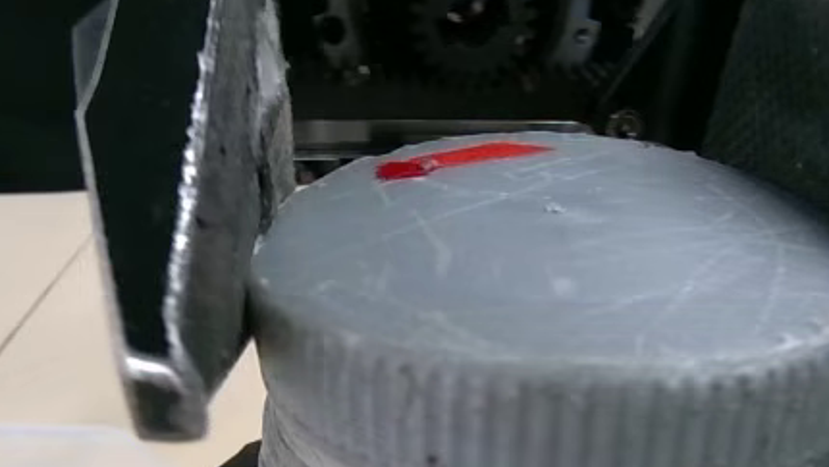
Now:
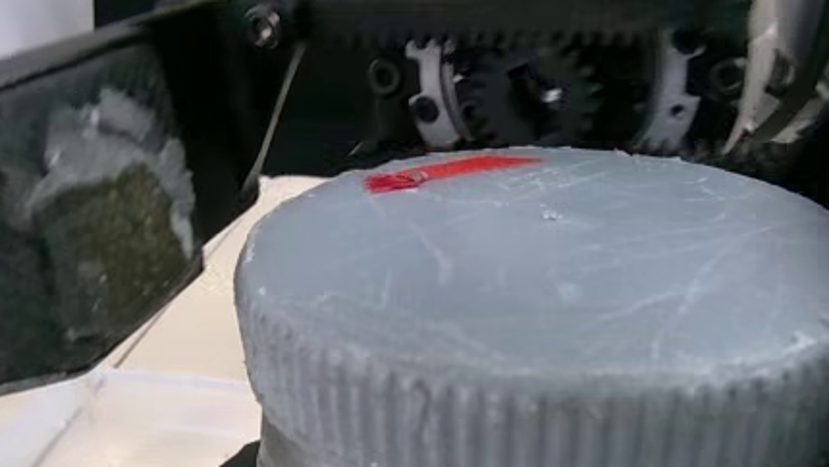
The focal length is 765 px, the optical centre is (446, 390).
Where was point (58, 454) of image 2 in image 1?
out of view
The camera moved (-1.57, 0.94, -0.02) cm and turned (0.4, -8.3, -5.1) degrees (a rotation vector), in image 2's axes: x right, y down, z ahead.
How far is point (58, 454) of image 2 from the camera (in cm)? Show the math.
In image 1: out of view, so can't triangulate
Depth by eye ≈ 31.3 cm
